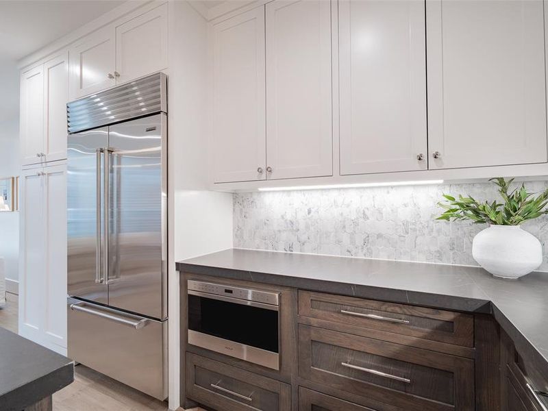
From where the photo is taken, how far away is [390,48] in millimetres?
1592

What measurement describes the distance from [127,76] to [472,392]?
8.47 feet

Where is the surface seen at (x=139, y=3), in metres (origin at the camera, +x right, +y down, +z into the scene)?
(-0.91, -1.37, 1.93)

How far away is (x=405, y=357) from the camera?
124 cm

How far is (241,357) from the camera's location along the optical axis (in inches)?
63.7

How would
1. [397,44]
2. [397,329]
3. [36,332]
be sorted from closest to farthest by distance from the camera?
[397,329] → [397,44] → [36,332]

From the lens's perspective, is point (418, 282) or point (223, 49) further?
point (223, 49)

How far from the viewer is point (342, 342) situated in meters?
1.36

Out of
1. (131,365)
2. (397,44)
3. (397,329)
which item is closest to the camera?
(397,329)

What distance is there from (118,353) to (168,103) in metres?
1.72

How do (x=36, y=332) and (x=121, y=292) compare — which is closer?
(x=121, y=292)

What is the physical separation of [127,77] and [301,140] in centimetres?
132

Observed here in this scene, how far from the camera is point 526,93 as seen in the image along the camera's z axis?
1.35 metres

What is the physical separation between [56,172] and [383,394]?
2.84 m

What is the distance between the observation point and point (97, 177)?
2.03m

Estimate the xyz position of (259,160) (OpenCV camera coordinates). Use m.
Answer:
(-0.10, -0.30, 1.95)

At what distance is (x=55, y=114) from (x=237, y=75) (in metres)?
1.69

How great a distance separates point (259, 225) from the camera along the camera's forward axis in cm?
231

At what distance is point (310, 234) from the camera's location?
2.12m

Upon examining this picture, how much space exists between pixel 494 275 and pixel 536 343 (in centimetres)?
80

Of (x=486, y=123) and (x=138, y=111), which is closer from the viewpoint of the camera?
(x=486, y=123)

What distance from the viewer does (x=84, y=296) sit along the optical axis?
213 centimetres

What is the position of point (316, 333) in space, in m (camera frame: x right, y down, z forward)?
(0.21, 0.63, 1.42)
